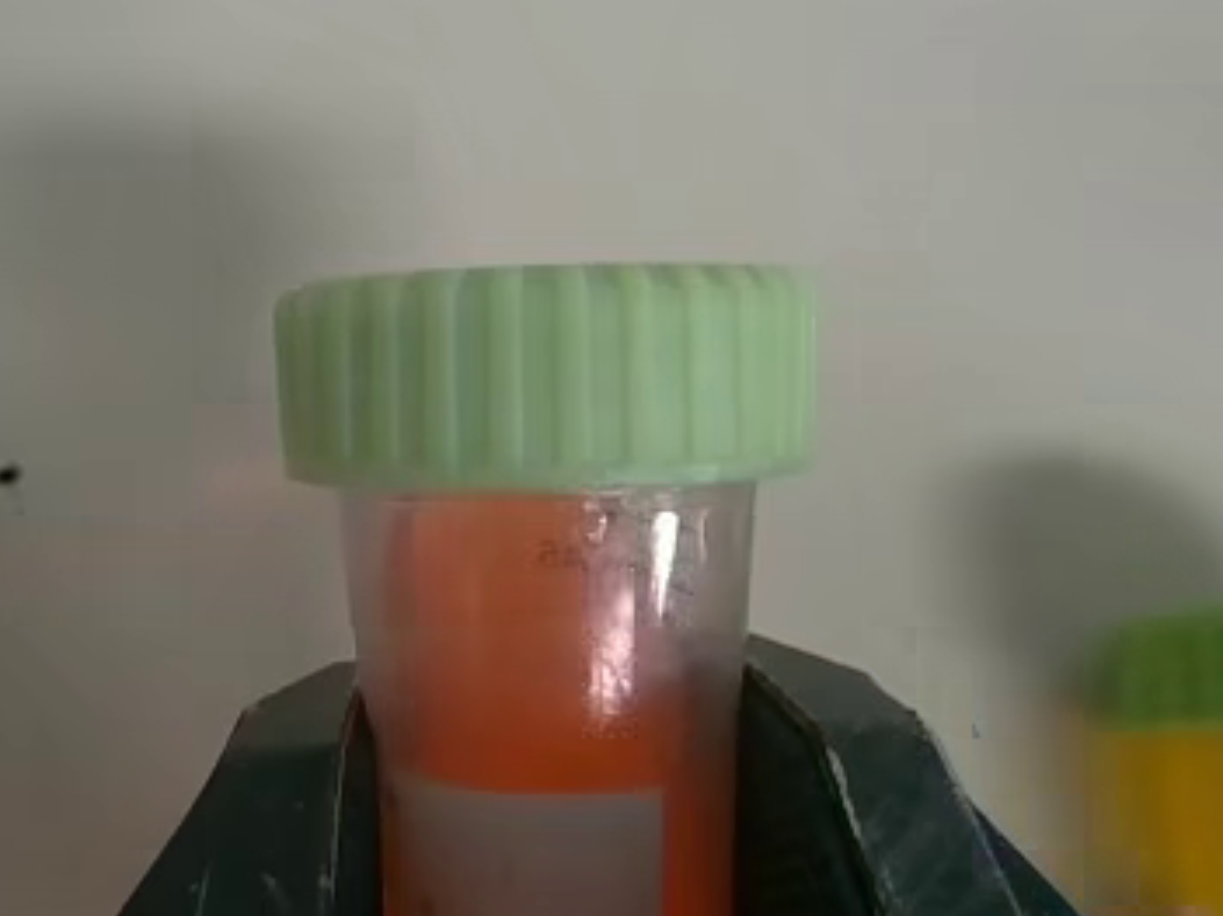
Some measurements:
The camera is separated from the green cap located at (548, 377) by 0.07m.
